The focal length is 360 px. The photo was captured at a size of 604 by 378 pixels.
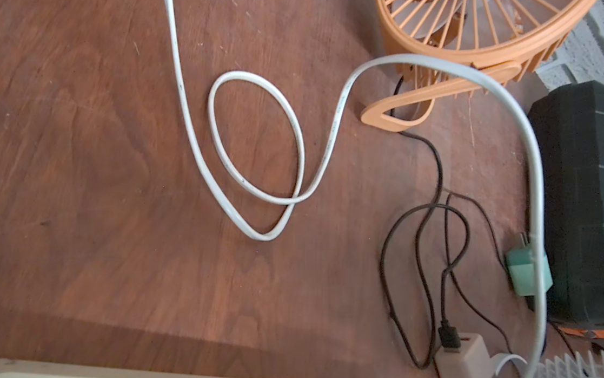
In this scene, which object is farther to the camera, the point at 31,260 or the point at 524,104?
the point at 524,104

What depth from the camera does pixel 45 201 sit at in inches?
5.10

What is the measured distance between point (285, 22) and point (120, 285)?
0.636 feet

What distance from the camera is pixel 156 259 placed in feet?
0.519

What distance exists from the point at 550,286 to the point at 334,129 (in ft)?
1.074

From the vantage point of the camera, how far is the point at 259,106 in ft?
0.743

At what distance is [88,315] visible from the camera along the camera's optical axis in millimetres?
132

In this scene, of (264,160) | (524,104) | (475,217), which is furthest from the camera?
(524,104)

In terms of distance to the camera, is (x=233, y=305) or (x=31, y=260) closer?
(x=31, y=260)

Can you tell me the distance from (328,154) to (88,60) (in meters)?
0.154

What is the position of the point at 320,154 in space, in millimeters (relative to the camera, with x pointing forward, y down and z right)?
(258, -20, 10)

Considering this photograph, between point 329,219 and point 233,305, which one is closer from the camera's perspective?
point 233,305

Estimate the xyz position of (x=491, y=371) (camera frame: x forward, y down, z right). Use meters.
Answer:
(0.321, 0.143, 0.152)

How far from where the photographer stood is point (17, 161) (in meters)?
0.126

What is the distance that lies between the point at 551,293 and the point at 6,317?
49.8 centimetres

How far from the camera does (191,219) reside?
176 mm

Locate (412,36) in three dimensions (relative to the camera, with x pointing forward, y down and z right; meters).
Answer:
(0.272, -0.091, 0.068)

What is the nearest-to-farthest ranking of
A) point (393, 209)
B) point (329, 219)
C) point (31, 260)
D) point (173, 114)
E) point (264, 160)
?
point (31, 260), point (173, 114), point (264, 160), point (329, 219), point (393, 209)

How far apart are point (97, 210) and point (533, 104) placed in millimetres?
559

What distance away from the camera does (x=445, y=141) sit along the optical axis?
39.0cm

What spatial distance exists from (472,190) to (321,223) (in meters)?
0.229

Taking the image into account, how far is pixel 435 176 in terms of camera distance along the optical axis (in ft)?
1.198

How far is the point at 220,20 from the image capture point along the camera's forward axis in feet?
0.717
